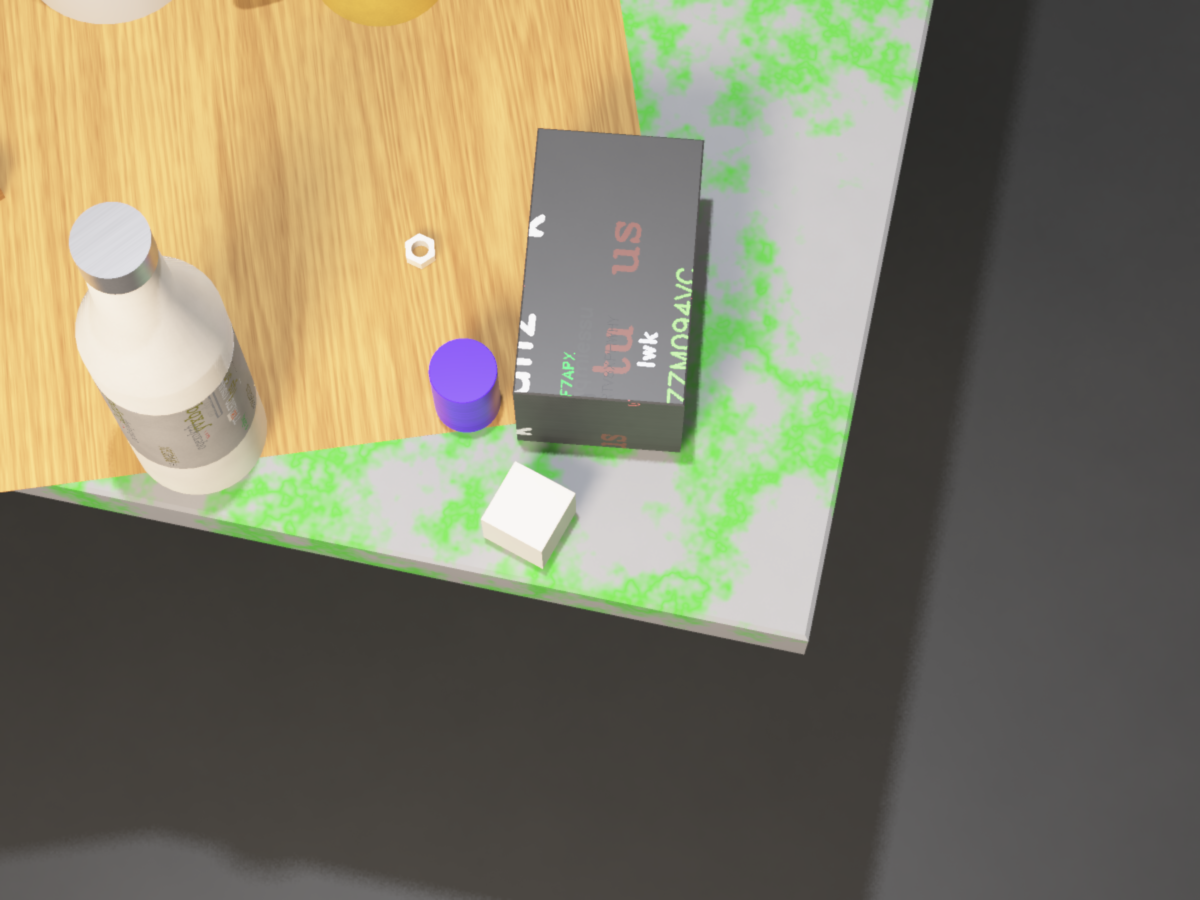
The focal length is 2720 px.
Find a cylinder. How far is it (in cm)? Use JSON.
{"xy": [465, 385], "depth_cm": 117.4}
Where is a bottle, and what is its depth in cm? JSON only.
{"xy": [164, 355], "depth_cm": 105.5}
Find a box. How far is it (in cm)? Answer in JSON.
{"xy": [608, 290], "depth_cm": 116.0}
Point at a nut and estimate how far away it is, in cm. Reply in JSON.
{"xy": [420, 242], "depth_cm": 123.5}
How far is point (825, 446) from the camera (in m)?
1.211
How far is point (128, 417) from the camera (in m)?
1.107
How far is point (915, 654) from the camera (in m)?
1.839
